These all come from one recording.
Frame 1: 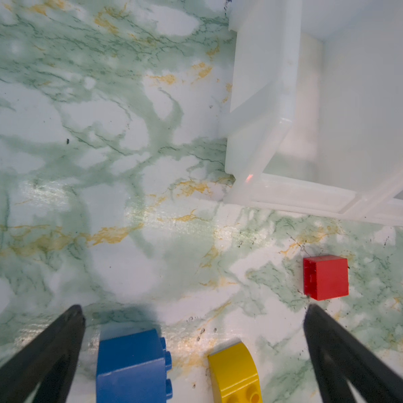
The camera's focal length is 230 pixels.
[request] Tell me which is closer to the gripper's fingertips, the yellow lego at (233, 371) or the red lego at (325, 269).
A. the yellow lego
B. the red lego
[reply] A. the yellow lego
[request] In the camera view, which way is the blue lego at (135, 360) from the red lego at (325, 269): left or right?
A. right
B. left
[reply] B. left
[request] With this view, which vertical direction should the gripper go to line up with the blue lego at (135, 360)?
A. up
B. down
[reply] B. down
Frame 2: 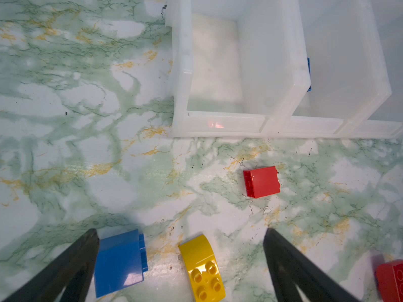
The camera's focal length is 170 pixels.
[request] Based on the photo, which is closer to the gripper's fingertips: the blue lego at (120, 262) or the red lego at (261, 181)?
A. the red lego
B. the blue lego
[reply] B. the blue lego
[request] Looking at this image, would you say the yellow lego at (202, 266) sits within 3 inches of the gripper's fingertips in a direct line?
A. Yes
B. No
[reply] B. No
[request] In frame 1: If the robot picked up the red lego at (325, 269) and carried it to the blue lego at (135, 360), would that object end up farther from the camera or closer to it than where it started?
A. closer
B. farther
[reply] A. closer
